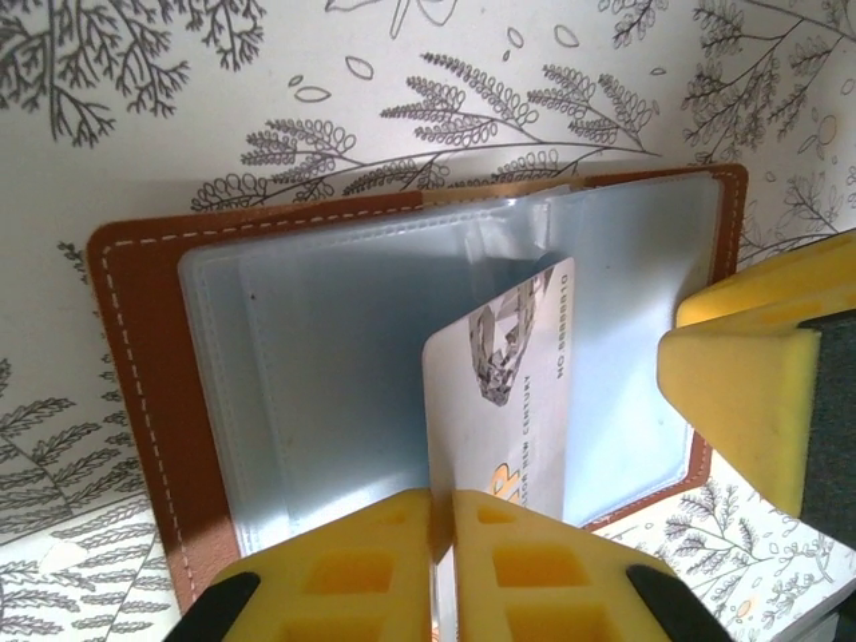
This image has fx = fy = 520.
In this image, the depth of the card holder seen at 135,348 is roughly 89 mm.
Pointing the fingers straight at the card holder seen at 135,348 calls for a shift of 53 mm to the left and 29 mm up.
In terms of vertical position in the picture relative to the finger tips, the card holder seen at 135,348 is further up.
